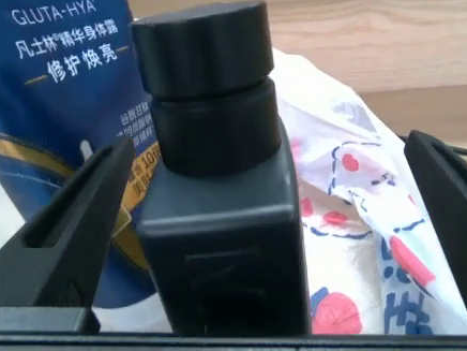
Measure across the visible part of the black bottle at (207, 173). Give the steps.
Actual span ≈ 3.4 cm
Edge pixels: (153, 179), (292, 165)
Span in pixels = √((292 − 153)² + (179 − 165)²) = 140 px
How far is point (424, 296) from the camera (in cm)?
13.3
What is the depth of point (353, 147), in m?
0.206
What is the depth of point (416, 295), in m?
0.137
